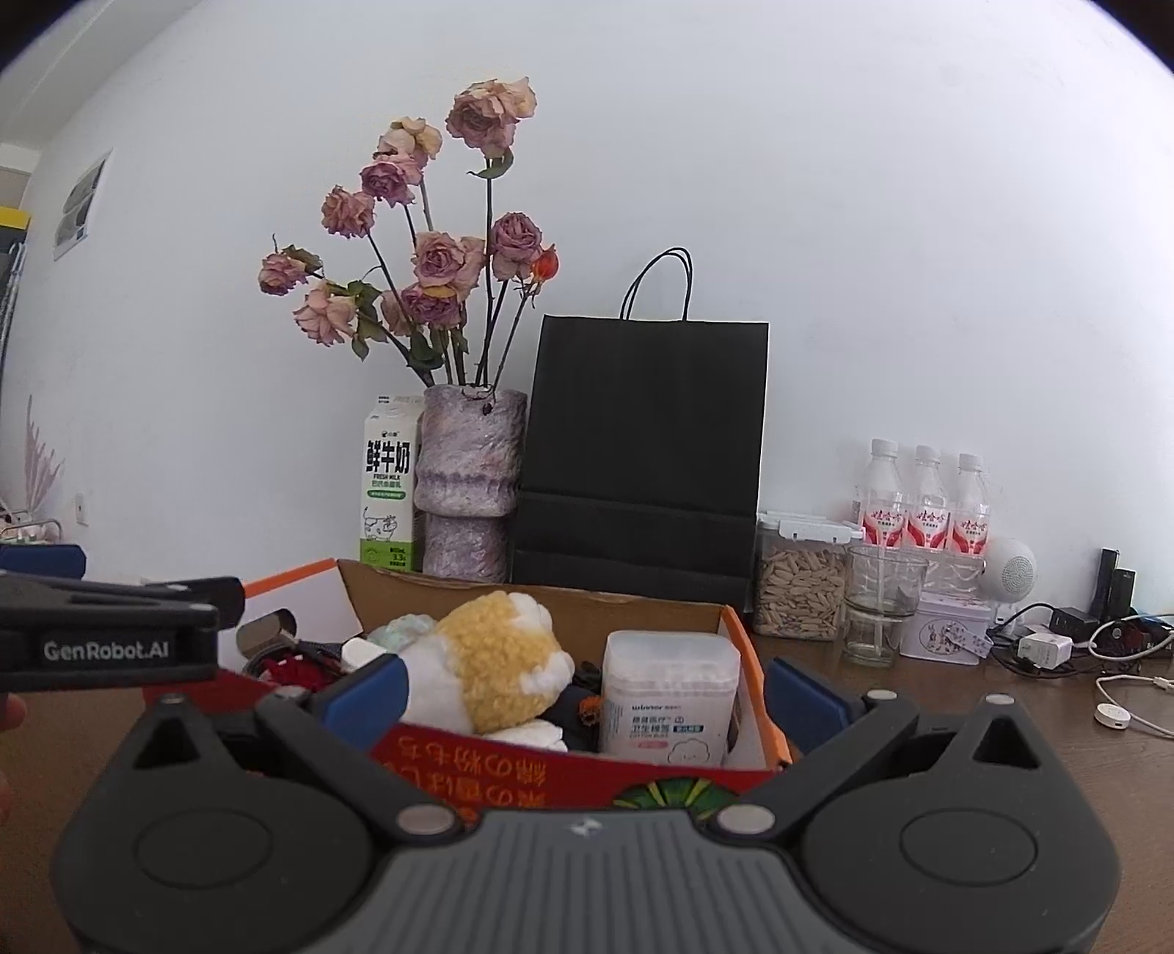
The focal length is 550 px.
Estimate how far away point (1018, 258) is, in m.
0.511
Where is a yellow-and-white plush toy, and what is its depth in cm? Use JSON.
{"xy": [499, 652], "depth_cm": 22.1}
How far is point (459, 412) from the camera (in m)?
0.584
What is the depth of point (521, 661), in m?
0.223
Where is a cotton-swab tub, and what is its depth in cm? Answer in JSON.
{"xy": [672, 694], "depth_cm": 24.8}
